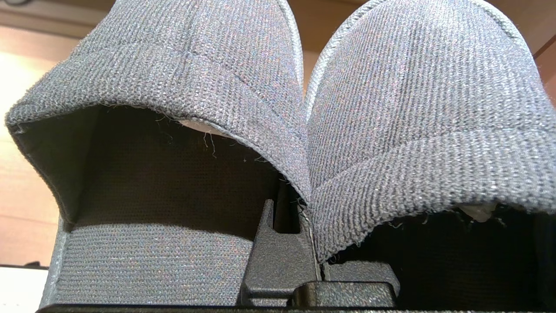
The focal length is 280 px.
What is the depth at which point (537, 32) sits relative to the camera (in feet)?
2.705

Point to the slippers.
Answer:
(278,109)

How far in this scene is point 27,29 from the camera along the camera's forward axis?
0.989 metres

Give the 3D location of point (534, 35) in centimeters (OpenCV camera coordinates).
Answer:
(76.3, -35.7, 83.1)

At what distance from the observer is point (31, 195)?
0.702 meters

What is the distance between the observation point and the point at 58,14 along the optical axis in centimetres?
94.7

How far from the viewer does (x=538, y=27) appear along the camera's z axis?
0.824 m

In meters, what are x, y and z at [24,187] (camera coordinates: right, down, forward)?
(-0.653, 0.081, 0.711)

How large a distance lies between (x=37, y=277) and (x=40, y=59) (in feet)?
2.812

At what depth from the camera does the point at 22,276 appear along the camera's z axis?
1.288ft

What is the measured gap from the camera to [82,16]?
3.124 ft

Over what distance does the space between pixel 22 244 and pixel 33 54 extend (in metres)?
0.665

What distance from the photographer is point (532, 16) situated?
2.785 ft
